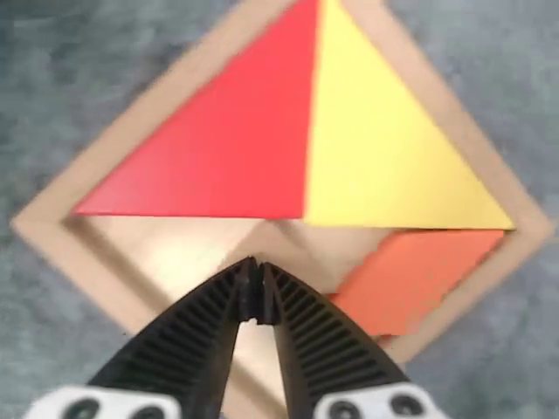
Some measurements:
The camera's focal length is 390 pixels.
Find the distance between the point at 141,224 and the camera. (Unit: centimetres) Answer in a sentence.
The point at 141,224 appears at a camera distance of 12.6 centimetres.
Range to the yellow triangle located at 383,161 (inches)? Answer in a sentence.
The distance between the lens and the yellow triangle located at 383,161 is 4.9 inches.
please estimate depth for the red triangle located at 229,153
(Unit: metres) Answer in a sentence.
The z-distance from the camera to the red triangle located at 229,153 is 0.119 metres.
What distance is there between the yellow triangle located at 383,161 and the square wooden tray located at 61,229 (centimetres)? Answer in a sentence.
The real-world distance between the yellow triangle located at 383,161 and the square wooden tray located at 61,229 is approximately 10.0 centimetres.
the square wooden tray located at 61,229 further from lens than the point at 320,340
yes
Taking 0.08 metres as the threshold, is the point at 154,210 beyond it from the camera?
yes
